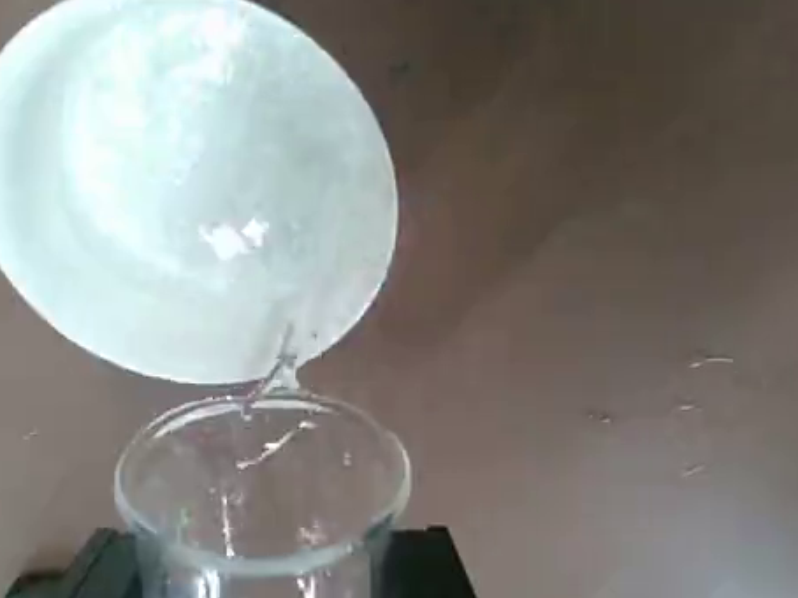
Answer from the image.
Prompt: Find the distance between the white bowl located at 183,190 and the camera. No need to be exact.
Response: About 9in.

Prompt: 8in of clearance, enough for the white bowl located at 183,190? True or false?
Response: true

